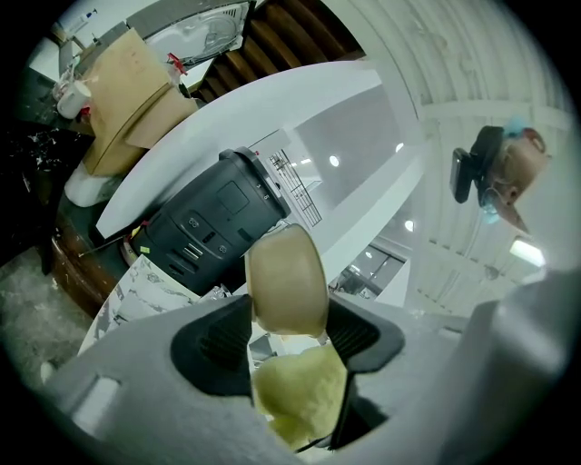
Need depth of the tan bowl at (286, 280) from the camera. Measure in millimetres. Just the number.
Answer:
102
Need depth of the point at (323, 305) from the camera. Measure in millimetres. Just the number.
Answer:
98
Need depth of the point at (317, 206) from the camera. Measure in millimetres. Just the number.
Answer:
6603
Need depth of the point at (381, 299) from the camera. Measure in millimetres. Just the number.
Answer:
4450
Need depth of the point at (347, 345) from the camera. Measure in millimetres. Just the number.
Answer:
76
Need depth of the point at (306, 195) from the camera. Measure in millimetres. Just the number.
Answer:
6308
